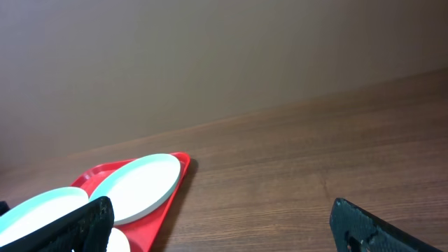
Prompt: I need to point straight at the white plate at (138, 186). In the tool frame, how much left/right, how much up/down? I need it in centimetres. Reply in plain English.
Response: The sideways and vertical offset from the gripper's axis to the white plate at (138, 186) is 16.8 centimeters left and 22.9 centimeters down.

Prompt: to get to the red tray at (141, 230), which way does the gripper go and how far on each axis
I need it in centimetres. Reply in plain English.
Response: In the tool frame, the red tray at (141, 230) is offset from the fingertips by 12.6 centimeters left, 22.1 centimeters down and 17.6 centimeters forward.

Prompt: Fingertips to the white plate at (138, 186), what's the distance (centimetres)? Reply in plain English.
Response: Straight-line range from the fingertips to the white plate at (138, 186): 40.5 centimeters.

